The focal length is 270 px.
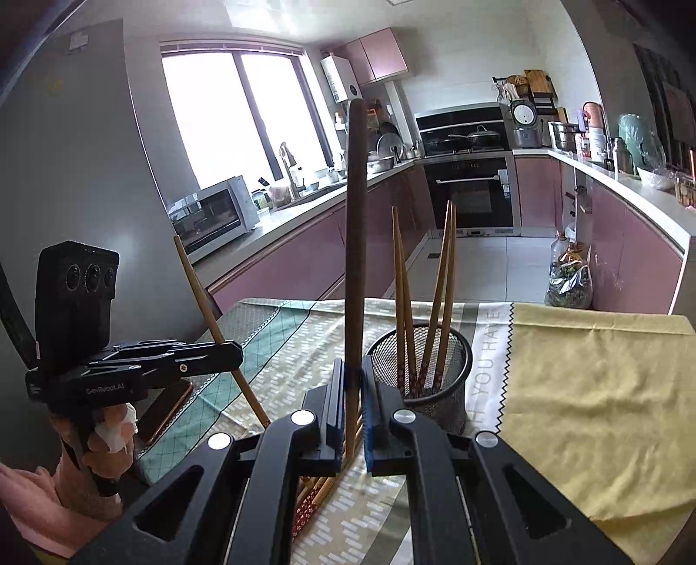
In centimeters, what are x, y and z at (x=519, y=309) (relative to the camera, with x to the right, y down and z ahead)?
(23.8, 1.2, 32.0)

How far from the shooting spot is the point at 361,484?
0.209 metres

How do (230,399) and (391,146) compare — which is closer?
(230,399)

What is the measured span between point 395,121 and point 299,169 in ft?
4.906

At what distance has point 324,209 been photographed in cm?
118.1

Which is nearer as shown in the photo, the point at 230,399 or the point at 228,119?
the point at 230,399

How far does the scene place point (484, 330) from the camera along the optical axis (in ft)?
1.061

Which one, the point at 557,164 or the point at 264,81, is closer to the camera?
the point at 557,164

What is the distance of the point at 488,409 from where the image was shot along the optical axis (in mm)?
232

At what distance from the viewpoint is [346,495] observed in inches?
7.95

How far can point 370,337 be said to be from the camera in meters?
0.392

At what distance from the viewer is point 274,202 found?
1.538 meters

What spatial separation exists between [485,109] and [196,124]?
242.5 cm

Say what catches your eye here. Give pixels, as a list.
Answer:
- black mesh holder [453, 365]

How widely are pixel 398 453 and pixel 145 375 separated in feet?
0.449

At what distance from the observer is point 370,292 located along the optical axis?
1.567 m

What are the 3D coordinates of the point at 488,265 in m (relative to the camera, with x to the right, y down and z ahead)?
(1.053, -0.269, 1.813)

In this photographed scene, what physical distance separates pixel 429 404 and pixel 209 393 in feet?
1.202
